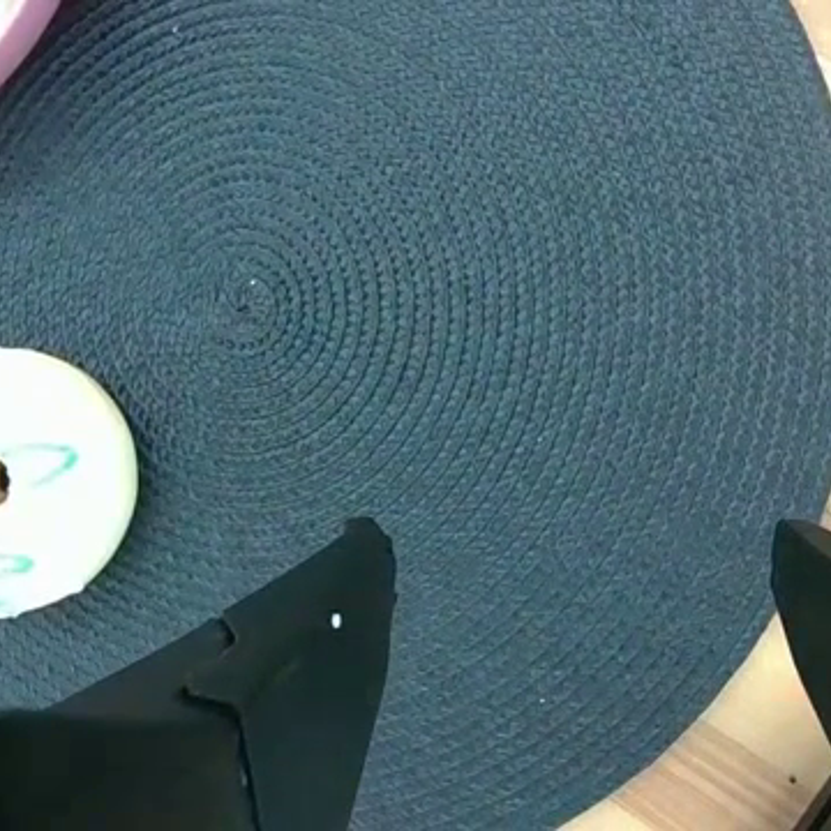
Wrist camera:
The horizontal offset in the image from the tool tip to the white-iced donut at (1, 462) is one hundred seventy-one millimetres to the left.
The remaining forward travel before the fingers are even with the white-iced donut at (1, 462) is one hundred eighteen millimetres.
